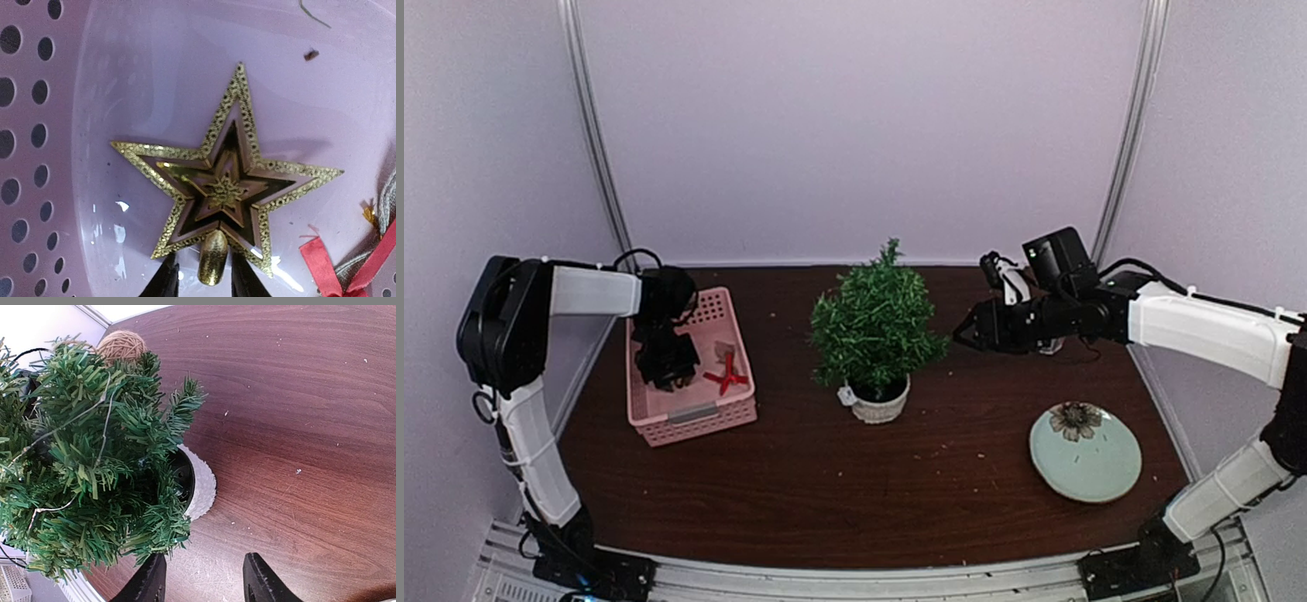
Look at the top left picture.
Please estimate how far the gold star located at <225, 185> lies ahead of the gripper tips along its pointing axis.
Approximately 0.3 in

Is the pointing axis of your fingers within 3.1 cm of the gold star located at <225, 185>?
No

